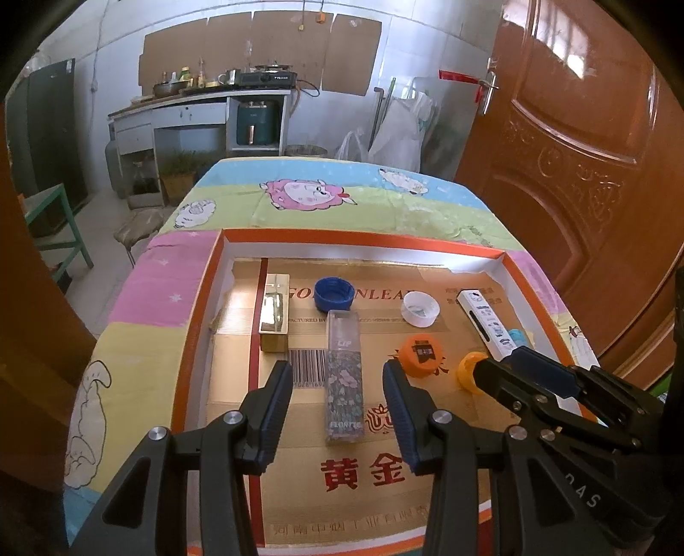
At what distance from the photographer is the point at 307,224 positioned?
285 mm

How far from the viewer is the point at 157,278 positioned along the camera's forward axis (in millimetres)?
194

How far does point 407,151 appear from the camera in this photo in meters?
1.158

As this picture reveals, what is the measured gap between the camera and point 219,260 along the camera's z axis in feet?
0.636

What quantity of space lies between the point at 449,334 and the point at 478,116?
3.127 ft

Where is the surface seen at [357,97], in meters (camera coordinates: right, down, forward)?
(0.123, -1.433, 1.462)

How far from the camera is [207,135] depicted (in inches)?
53.24

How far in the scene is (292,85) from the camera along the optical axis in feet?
3.388

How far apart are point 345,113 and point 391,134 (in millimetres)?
617

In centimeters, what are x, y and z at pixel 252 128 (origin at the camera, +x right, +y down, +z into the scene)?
(-51.8, -101.1, 125.4)

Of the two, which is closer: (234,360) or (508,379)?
(508,379)

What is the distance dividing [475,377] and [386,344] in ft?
0.226

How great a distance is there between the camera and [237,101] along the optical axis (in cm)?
110.4

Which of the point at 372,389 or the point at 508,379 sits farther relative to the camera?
the point at 372,389

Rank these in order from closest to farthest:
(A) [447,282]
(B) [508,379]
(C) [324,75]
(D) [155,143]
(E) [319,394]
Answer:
(B) [508,379], (E) [319,394], (A) [447,282], (D) [155,143], (C) [324,75]

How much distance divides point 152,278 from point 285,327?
0.479 ft

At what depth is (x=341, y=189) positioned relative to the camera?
1.200 ft
